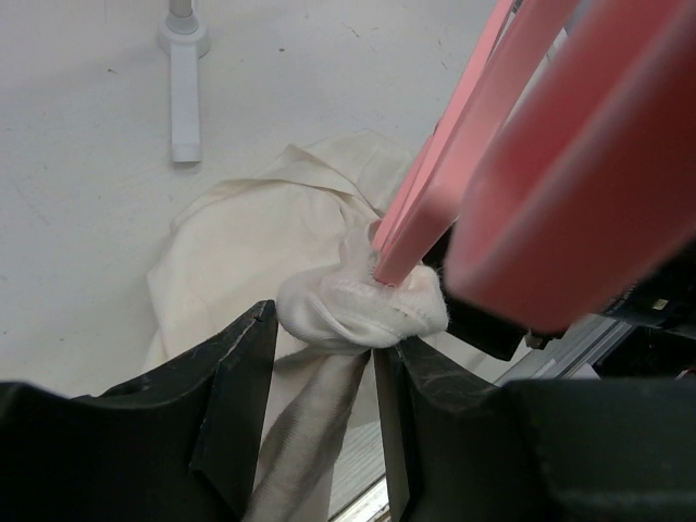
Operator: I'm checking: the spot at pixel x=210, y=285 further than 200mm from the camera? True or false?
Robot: true
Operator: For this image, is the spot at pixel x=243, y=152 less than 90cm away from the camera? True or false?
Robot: true
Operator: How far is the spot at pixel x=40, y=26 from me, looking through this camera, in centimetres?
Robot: 49.1cm
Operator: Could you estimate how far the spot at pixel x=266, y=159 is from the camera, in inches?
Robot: 19.4in
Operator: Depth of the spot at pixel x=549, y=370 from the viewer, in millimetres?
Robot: 476mm
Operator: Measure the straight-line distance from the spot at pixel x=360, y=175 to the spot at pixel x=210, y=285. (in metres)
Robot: 0.185m
